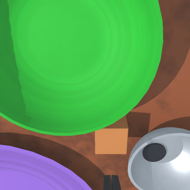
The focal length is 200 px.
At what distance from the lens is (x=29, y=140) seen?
22.8 cm

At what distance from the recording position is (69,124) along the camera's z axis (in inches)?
7.04

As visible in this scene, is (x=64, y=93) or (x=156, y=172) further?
(x=156, y=172)

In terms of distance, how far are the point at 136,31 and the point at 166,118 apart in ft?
0.34

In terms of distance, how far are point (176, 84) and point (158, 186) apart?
0.12m

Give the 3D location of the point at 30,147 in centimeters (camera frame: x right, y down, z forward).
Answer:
(-7.4, 6.1, 23.2)

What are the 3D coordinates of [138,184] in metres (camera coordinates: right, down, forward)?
(0.046, 0.094, 0.213)

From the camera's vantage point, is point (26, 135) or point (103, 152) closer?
point (103, 152)

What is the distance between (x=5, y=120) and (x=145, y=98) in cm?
14.8

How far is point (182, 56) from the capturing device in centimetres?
18.2

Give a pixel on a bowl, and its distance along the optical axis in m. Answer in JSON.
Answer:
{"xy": [176, 164], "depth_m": 0.230}

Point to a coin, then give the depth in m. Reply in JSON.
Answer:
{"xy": [154, 152], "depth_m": 0.223}

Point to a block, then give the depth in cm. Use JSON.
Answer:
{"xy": [112, 138], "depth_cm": 18.6}

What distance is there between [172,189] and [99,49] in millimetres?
170

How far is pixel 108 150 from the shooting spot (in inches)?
7.61

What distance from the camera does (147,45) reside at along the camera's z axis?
0.490ft

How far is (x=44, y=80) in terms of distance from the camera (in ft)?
0.62

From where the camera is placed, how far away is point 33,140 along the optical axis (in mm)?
227

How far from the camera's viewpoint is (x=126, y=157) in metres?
0.24

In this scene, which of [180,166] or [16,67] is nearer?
[16,67]
